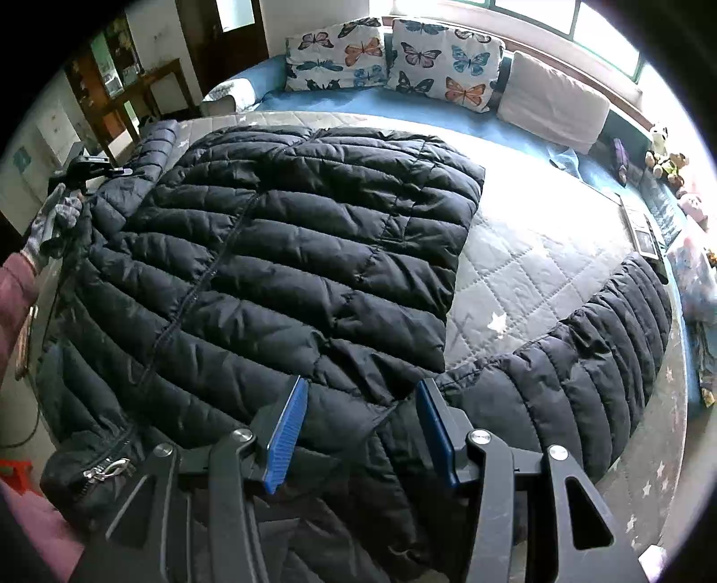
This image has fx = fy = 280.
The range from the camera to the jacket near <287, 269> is 0.221 m.
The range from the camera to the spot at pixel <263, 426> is 0.082 m.
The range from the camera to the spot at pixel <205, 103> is 0.962 m.
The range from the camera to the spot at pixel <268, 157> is 0.283 m.
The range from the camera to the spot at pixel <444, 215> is 0.235 m.
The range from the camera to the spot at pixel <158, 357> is 0.183 m.
